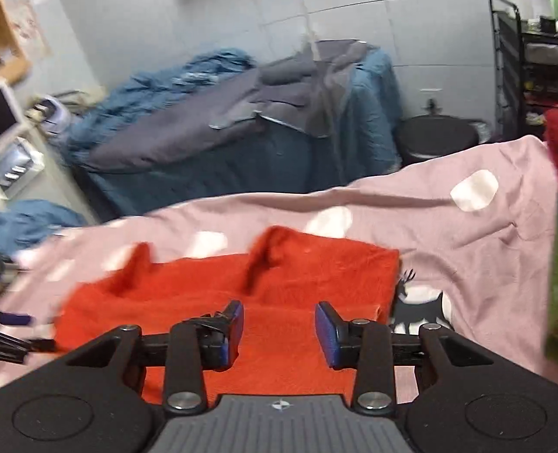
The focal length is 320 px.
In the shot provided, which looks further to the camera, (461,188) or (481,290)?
(461,188)

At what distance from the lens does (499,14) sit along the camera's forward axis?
0.67 metres

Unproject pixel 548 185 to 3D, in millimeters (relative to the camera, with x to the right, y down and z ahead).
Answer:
(295, -45, 262)

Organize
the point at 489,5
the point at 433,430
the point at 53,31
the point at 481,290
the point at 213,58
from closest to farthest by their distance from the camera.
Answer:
the point at 433,430
the point at 481,290
the point at 489,5
the point at 213,58
the point at 53,31

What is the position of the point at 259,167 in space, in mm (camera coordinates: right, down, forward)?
(-54, -165, 890)

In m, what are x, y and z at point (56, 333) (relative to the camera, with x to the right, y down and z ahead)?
(-0.339, 0.163, 0.389)

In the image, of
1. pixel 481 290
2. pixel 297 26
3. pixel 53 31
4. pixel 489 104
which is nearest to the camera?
pixel 481 290

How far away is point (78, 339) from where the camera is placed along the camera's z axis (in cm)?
37.0

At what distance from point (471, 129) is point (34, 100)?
2562 mm

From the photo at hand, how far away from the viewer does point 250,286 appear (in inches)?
13.86

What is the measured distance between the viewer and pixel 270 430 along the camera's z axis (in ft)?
0.16

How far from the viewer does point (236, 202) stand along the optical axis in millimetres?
517

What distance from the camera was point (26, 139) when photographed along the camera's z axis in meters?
1.00

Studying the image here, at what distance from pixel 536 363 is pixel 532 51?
0.69 meters

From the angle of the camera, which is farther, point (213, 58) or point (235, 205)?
point (213, 58)

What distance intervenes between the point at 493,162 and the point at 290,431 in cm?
40.3

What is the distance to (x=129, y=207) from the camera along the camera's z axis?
1475mm

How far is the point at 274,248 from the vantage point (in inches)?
14.64

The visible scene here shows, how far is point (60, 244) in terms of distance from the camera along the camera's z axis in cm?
68.2

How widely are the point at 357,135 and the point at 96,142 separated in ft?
4.34

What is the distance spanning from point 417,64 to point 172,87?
3.778ft

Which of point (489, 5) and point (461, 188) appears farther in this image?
point (489, 5)

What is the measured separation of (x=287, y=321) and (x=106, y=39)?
2435 millimetres
